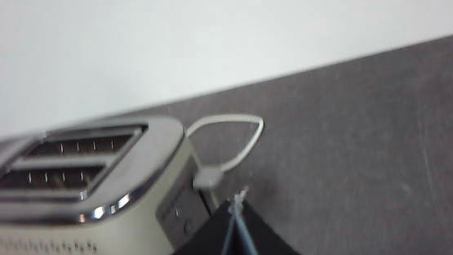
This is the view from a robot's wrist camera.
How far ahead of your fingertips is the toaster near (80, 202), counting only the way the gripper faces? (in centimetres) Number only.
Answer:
14.6
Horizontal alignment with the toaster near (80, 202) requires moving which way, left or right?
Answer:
left
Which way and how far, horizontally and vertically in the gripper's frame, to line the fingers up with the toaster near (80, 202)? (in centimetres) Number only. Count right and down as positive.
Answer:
[-13.1, 8.7]
